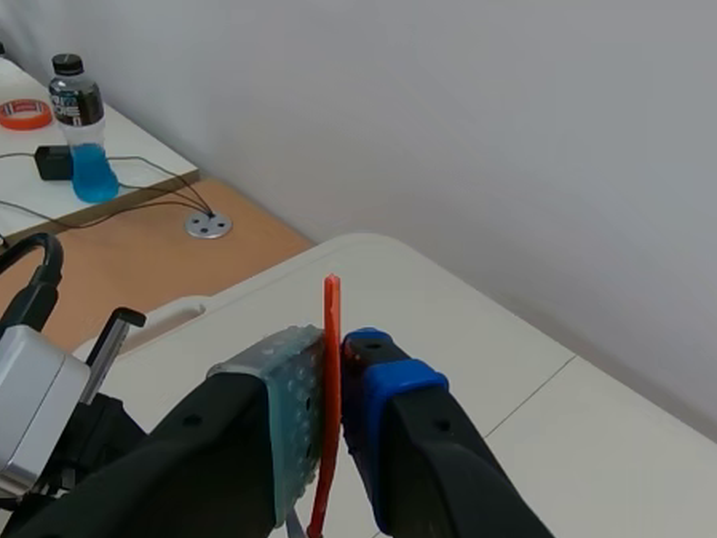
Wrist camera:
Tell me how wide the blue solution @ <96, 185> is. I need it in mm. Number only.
57
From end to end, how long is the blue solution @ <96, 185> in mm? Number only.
89
